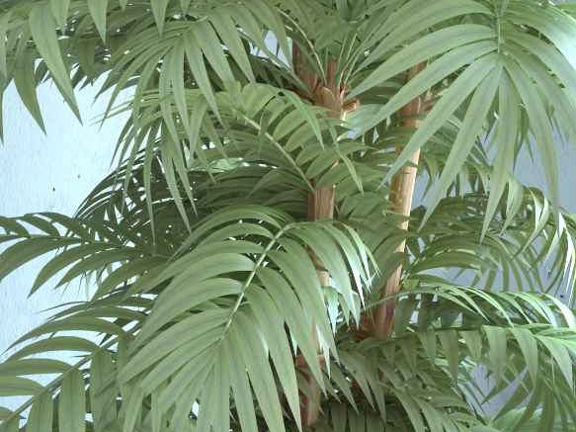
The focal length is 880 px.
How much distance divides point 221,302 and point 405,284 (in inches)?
9.9

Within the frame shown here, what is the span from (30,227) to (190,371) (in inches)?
50.7

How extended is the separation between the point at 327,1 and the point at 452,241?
0.33 metres

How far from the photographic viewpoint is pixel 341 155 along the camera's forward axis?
2.33ft

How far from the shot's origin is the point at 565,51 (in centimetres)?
52

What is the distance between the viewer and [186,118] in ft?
1.91

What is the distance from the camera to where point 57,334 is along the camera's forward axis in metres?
1.88

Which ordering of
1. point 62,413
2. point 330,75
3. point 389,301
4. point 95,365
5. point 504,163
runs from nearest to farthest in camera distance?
point 504,163, point 62,413, point 95,365, point 330,75, point 389,301

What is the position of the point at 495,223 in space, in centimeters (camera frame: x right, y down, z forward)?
(25, 1, 106)

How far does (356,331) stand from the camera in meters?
0.97

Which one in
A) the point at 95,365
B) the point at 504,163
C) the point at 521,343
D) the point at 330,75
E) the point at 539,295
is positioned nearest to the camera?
the point at 504,163

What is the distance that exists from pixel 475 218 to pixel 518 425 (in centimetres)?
24

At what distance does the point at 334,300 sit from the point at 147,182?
0.22 m

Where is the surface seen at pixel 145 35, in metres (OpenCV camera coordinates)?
(-0.10, -0.13, 0.63)

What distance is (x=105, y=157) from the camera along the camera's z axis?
1.89 m

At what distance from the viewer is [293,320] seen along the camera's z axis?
63cm

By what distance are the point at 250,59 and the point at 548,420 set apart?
1.65 feet

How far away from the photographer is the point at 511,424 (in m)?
1.08

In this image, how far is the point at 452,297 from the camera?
2.75 feet

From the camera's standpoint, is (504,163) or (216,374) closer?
(504,163)

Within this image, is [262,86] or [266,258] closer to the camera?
[262,86]

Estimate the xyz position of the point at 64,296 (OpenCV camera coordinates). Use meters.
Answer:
(-0.48, 0.17, 1.88)

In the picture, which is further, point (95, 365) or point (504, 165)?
point (95, 365)
